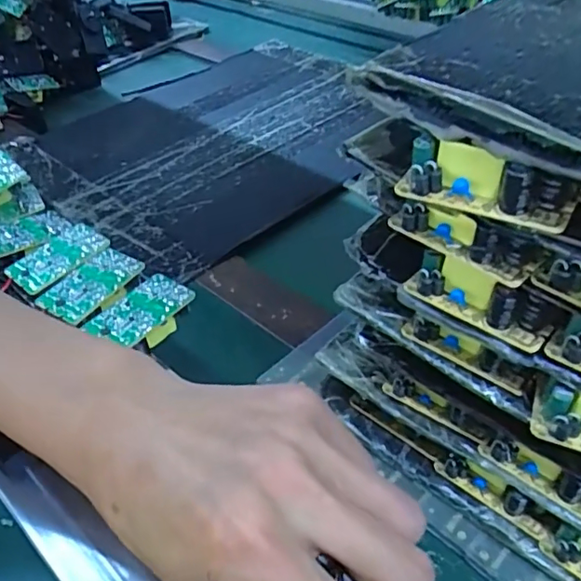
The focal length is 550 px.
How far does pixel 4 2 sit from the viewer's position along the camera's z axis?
0.772 metres

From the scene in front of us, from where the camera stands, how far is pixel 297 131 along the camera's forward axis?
2.126 ft

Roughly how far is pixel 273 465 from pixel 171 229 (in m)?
0.368

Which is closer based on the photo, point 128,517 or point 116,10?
point 128,517

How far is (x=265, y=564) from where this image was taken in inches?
6.32

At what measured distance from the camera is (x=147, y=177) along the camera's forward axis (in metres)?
0.589

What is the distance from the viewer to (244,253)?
49.7cm

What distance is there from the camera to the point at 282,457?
0.602ft

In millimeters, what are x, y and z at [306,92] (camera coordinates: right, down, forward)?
(21, -262, 734)

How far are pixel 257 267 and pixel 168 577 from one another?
32.2cm

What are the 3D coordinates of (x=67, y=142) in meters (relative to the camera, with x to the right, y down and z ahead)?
(-0.269, -0.178, 0.649)

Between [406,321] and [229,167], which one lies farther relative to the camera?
[229,167]

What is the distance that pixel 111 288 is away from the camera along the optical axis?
13.45 inches

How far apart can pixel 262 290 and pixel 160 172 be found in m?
0.217

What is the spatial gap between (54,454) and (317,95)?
619mm

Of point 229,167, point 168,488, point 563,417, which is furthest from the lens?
point 229,167

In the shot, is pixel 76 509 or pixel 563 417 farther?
pixel 76 509

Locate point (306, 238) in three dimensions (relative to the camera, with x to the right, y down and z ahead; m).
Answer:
(0.015, -0.048, 0.517)

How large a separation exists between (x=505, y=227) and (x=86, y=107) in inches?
27.06

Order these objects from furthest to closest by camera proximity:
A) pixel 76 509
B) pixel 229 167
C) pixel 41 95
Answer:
pixel 41 95 > pixel 229 167 > pixel 76 509

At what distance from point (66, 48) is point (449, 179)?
788mm

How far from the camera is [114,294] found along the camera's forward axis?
1.115 ft

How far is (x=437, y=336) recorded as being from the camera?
27.7cm
